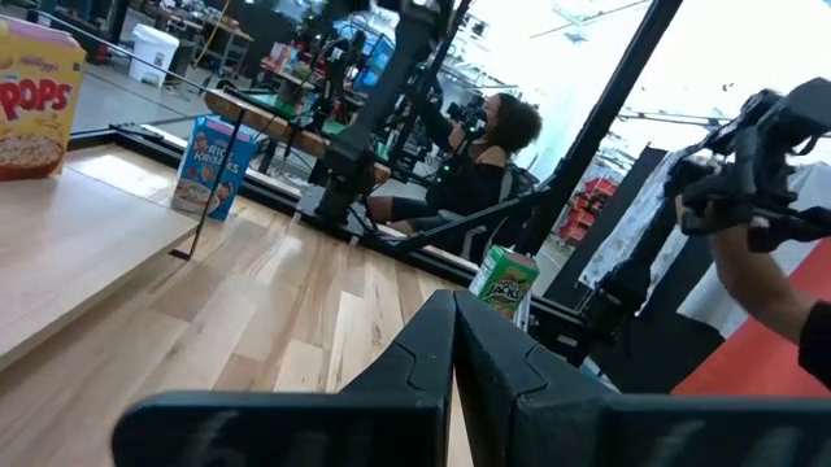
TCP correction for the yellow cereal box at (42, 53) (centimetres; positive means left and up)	[+32, +8]
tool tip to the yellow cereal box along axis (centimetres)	28
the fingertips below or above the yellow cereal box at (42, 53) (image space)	below
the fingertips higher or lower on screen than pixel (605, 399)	higher
